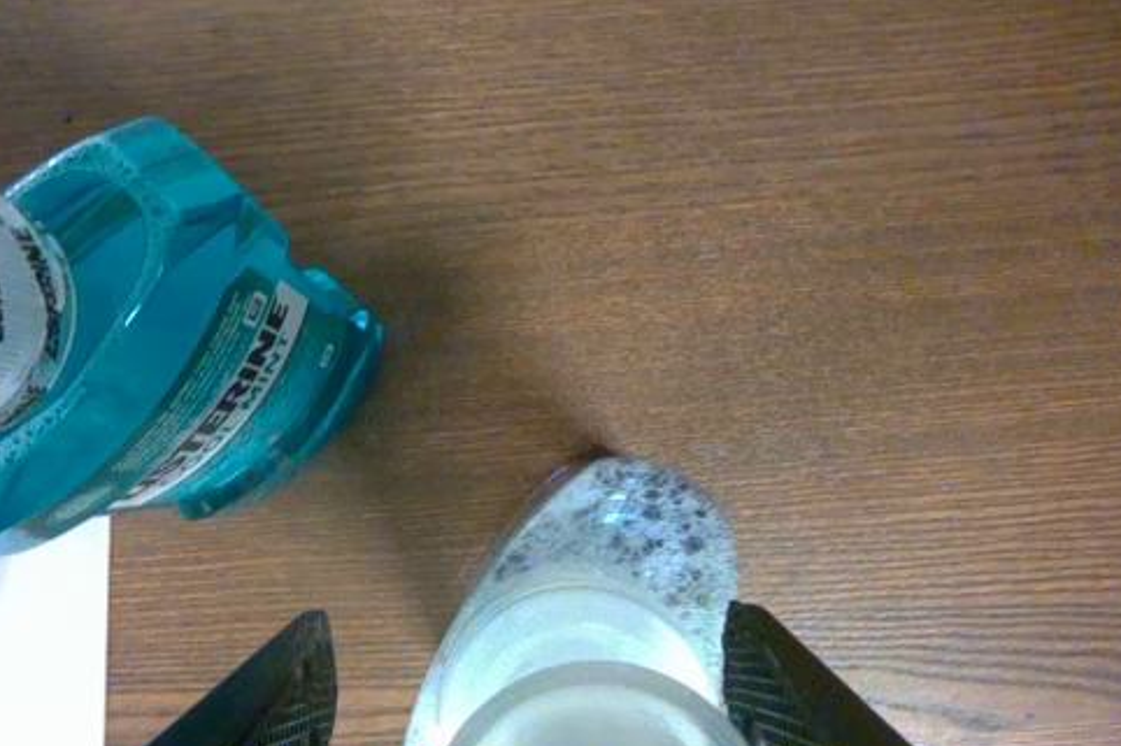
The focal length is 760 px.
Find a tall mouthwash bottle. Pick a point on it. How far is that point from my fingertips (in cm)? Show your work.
Where the fingertips would meet: pixel (505, 653), depth ~ 9.5 cm
Tall mouthwash bottle: pixel (66, 356), depth ~ 9.7 cm
Ahead = object depth - fingertip depth = 9.7 - 9.5 = 0.2 cm
Right of the fingertips ~ -5.7 cm
Down from the fingertips ~ -3.7 cm
Distance = sqrt(ahead**2 + right**2 + down**2) = sqrt(0.2**2 + (-5.7)**2 + (-3.7)**2) = 6.8 cm
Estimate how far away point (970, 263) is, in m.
0.243
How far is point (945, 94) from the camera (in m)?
0.249
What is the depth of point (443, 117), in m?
0.249
